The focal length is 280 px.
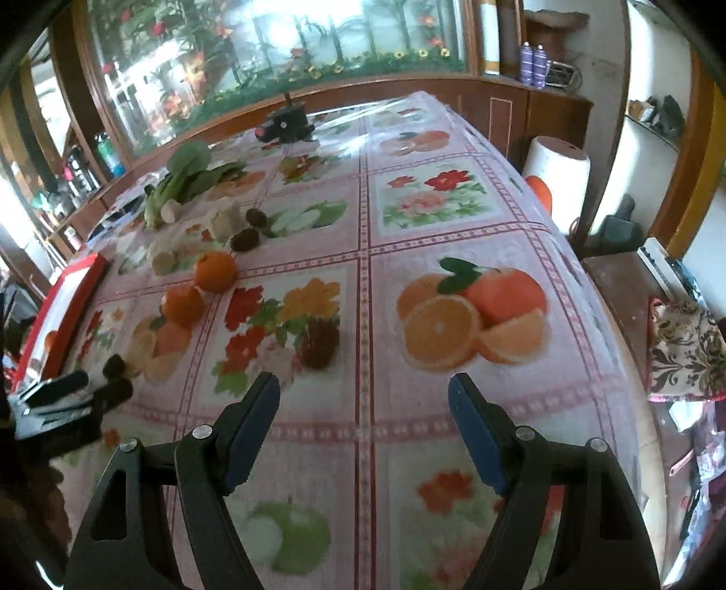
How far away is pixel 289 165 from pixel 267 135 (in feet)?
0.66

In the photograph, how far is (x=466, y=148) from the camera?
0.846 feet

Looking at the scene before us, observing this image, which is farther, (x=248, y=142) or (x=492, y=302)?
(x=248, y=142)

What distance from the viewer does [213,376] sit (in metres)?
0.16

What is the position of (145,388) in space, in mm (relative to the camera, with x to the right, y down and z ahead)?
(-168, 66, 162)

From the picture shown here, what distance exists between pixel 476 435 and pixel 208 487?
8.2 cm

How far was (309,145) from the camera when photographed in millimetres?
371

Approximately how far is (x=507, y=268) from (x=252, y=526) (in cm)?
20.8

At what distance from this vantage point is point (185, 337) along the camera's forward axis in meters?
0.19

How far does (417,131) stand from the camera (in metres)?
0.31

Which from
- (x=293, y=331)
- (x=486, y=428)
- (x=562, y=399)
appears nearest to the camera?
(x=486, y=428)

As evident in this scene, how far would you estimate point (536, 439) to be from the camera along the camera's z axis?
0.07 meters

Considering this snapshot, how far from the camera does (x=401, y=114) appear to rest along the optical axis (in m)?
0.37

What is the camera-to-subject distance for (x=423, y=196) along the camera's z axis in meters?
0.22

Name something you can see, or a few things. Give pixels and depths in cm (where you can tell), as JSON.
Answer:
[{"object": "dark date", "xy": [320, 343], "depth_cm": 16.3}, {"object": "tray", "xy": [68, 291]}]

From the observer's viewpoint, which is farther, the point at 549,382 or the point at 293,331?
the point at 293,331

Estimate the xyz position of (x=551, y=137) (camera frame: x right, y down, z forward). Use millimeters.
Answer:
(833, -721, 840)

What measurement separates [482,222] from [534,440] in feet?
0.53
